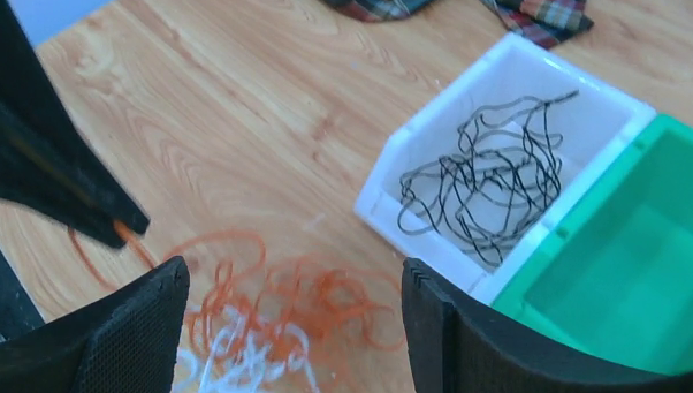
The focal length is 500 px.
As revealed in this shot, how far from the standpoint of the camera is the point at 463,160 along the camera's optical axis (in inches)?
16.50

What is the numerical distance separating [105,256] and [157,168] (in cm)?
9.1

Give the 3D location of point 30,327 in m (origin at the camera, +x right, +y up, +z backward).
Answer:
(-0.255, -0.106, -0.380)

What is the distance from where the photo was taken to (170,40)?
0.526 m

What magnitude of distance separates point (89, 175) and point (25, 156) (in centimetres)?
1.6

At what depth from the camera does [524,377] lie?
6.5 cm

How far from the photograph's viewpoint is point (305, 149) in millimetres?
445

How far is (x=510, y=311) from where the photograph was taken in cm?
32.0

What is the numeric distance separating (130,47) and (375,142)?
29.4 cm

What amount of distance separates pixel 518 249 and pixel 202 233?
0.246 meters

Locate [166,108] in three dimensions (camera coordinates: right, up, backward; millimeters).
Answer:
(-177, 86, -478)

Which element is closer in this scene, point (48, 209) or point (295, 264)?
point (48, 209)

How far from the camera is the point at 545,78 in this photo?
1.268 ft

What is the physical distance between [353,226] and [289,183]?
0.070 metres

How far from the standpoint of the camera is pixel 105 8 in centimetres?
56.0

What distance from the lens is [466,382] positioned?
0.087 meters

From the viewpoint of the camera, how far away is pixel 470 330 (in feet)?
0.295

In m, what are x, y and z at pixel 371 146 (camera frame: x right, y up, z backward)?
(0.021, 0.044, -0.444)

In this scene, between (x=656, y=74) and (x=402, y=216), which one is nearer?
(x=402, y=216)

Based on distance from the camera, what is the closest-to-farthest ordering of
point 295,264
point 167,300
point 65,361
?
point 65,361 → point 167,300 → point 295,264

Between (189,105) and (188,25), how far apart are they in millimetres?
115

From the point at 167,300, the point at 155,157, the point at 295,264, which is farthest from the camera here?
the point at 155,157

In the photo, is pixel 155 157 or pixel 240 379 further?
pixel 155 157
